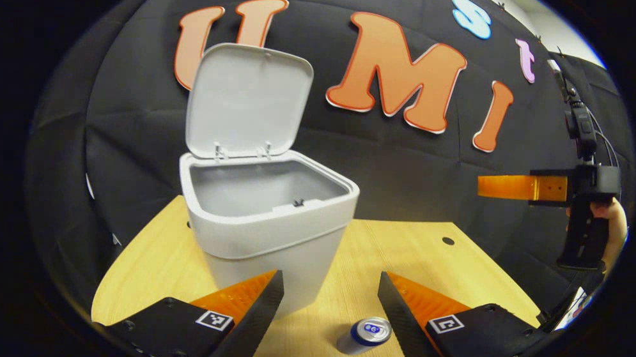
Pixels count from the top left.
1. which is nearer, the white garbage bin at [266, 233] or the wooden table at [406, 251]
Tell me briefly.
Going with the white garbage bin.
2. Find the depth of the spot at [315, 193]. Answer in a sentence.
Its depth is about 36.0 cm.
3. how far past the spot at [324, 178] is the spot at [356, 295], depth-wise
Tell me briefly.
Just about 5.4 cm.
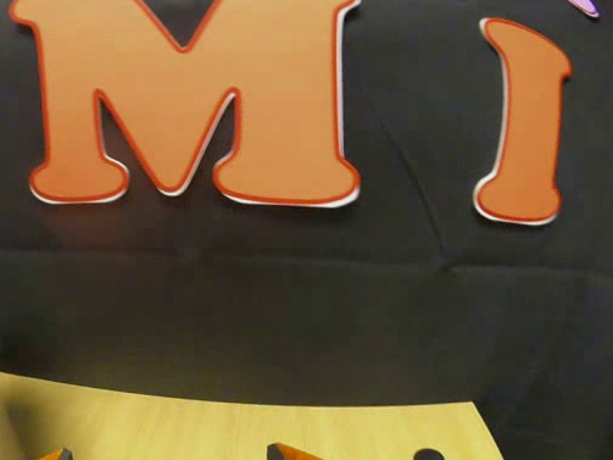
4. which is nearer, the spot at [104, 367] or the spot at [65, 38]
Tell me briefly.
Going with the spot at [65, 38].
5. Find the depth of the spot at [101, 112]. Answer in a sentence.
Its depth is about 33.9 cm.
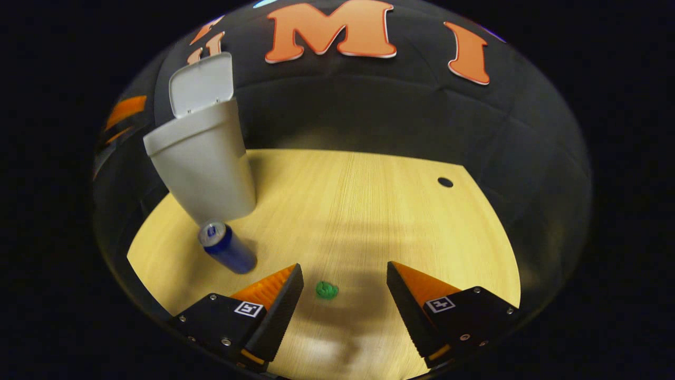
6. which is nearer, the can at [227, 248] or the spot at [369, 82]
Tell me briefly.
Going with the can at [227, 248].
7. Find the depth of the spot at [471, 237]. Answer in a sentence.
Its depth is about 27.4 cm.
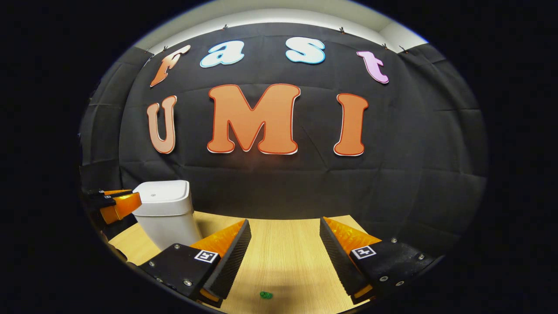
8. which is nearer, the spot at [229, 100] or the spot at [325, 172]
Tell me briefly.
Going with the spot at [229, 100].
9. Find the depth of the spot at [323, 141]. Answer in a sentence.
Its depth is about 52.7 cm.
